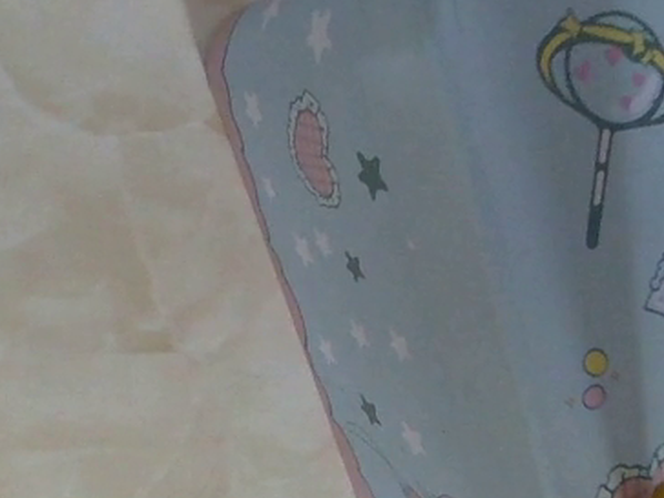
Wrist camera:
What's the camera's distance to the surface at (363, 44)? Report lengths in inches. 3.2in.
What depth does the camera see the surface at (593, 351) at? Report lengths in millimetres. 82mm.
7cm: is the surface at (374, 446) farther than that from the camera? Yes.
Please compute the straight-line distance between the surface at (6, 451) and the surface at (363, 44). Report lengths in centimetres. 9.9cm.
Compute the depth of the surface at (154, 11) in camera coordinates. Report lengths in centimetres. 12.9cm.
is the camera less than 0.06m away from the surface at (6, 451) No.
